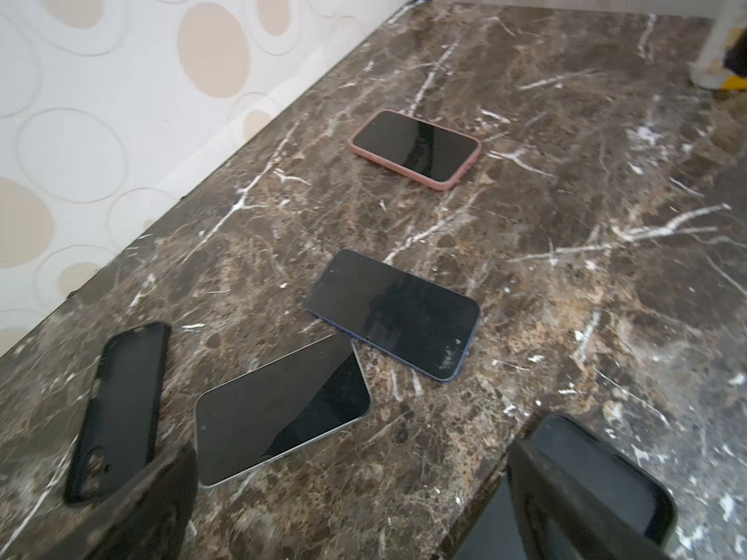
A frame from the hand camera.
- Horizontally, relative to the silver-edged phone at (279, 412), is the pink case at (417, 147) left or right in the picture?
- Right.
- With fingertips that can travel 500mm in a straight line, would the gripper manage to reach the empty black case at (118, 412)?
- Yes.
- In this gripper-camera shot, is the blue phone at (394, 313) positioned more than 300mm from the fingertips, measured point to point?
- No.
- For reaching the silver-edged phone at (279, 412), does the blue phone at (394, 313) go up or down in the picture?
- Down.
